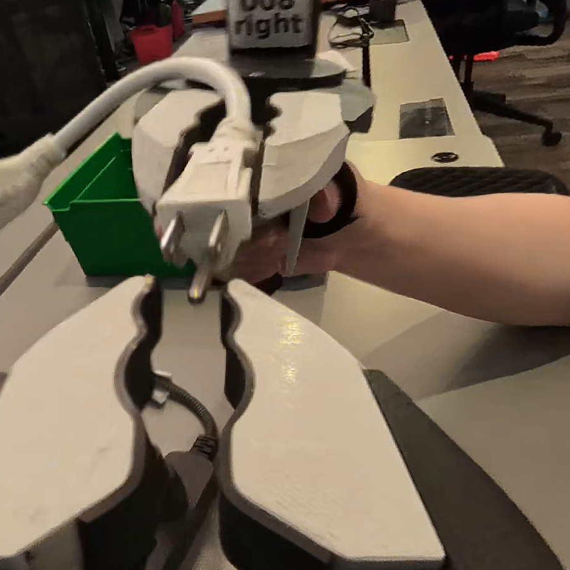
<question>How much distance lies between the spot at pixel (524, 377) and the spot at pixel (126, 527), point to point? I need it in centimeters.</question>
<answer>40.2</answer>
<question>How long would a straight line from the spot at pixel (523, 431) to the spot at pixel (274, 21) be? I need it in centimeters.</question>
<answer>30.6</answer>
<question>What is the distance between the spot at pixel (435, 216) and the spot at pixel (125, 172), measured point to point? I need it in centimeters.</question>
<answer>46.2</answer>
<question>What's the depth to the spot at pixel (274, 21)? I need it in centimeters.</question>
<answer>24.9</answer>
<question>Range to the spot at pixel (126, 527)? I need it in centimeters.</question>
<answer>6.7</answer>
<question>Which one is closer up, the spot at pixel (523, 431) or the spot at pixel (259, 79)?</question>
<answer>spot at pixel (259, 79)</answer>
<question>Distance of the spot at pixel (125, 172) from the lens? I need it in centimeters.</question>
<answer>68.5</answer>
